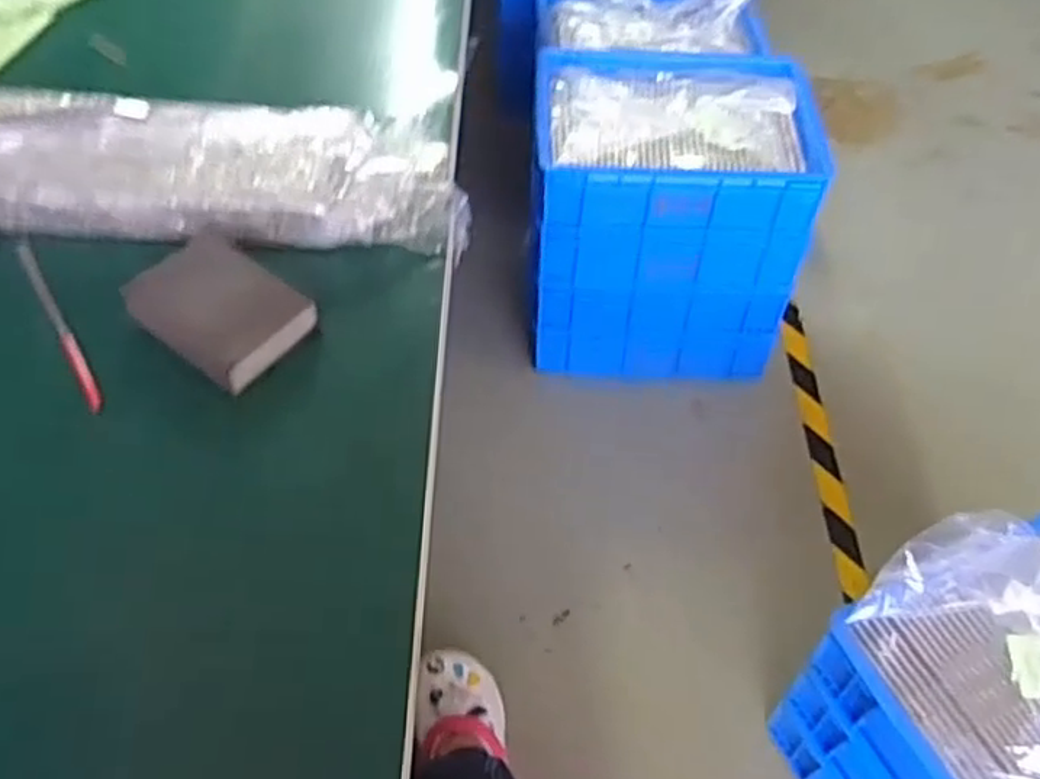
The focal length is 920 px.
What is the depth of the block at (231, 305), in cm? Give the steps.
Edge pixels: (154, 264), (281, 359)
Real size: about 9.8 cm
Size in pixels = sqrt((281 - 154)^2 + (359 - 264)^2) = 159 px
Depth = focal length * real size / size in pixels = 920 * 9.8 / 159 = 56.7 cm
